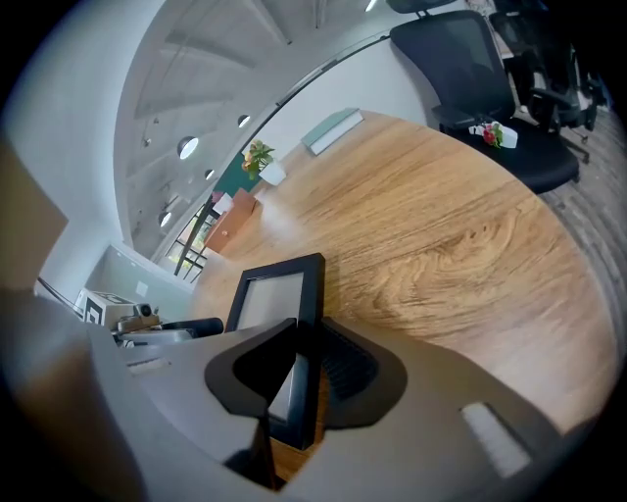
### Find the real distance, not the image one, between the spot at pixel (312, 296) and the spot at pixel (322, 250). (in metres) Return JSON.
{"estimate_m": 0.054}

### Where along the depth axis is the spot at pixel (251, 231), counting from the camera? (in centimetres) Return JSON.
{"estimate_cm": 37.1}

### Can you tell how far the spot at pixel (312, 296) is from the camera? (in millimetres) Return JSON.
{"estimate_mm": 119}

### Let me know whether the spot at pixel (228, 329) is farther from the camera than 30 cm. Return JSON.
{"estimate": false}

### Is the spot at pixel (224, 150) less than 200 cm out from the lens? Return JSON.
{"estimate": false}

